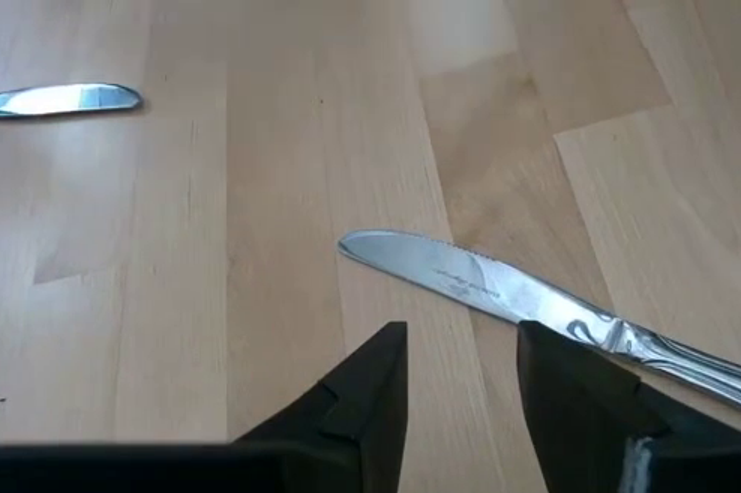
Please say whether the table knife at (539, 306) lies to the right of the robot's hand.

Yes

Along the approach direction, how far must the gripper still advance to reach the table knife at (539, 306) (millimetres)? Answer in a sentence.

The gripper's remaining advance to be level with the table knife at (539, 306) is 52 mm.

